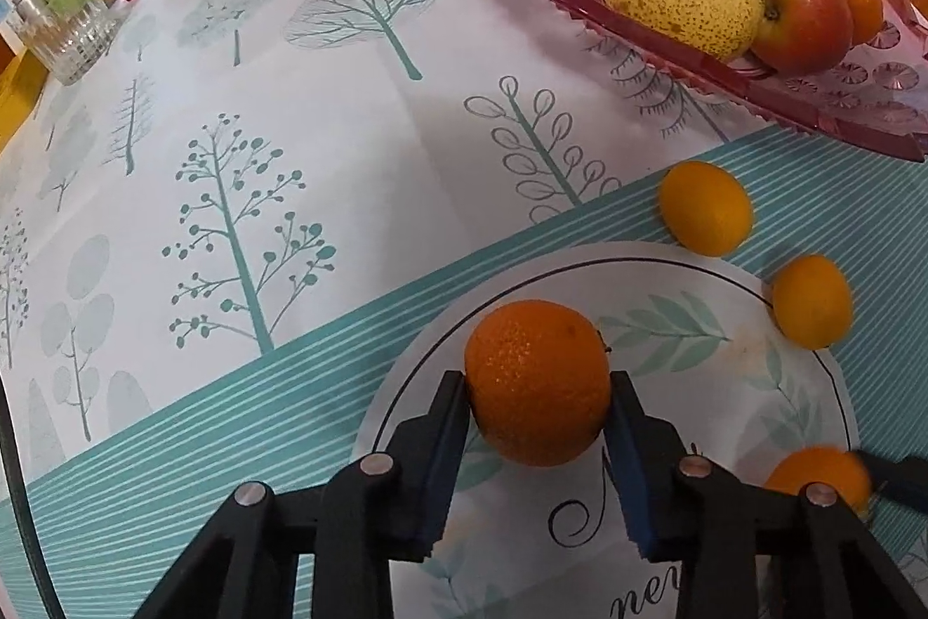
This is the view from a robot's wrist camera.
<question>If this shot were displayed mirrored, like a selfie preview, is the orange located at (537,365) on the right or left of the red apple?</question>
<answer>right</answer>
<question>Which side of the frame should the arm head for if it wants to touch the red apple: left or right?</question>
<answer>right</answer>
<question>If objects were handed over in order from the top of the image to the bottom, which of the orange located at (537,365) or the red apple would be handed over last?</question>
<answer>the orange</answer>
